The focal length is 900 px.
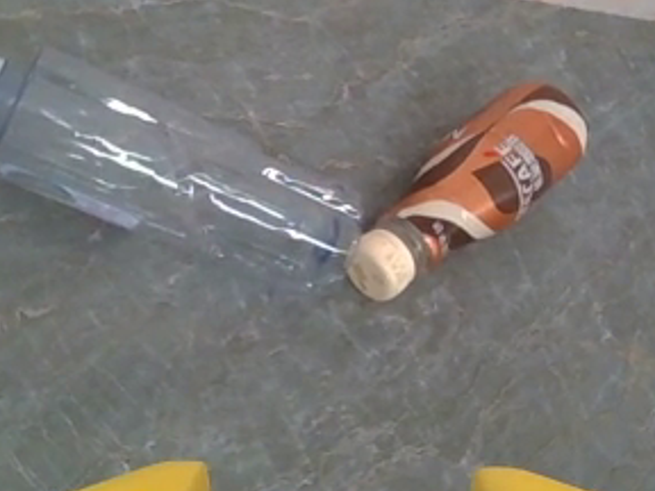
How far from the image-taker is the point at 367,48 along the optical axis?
52.0 centimetres

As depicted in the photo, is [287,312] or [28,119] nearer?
[28,119]

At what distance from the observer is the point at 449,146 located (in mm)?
474

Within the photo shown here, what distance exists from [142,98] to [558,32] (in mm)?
379

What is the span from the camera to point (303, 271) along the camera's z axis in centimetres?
39.2

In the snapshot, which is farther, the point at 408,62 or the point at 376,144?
the point at 408,62

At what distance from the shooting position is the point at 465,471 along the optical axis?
0.438 metres

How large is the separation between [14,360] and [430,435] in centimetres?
19.7

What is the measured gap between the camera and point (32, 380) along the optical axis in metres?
0.346

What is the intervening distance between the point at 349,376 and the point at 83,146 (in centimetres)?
16.4

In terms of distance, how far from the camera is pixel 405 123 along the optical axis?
512mm

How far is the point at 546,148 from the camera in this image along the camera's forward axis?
473 millimetres

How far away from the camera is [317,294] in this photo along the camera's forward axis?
433 millimetres

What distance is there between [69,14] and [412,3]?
231 mm

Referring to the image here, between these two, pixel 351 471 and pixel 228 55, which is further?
pixel 228 55

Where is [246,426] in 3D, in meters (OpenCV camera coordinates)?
(-0.034, 0.076, 0.386)

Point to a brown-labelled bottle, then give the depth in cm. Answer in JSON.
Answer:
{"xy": [487, 182], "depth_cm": 45.2}

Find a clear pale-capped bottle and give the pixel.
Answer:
(146, 169)

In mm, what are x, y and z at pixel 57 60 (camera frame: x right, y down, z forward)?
(-106, -73, 347)
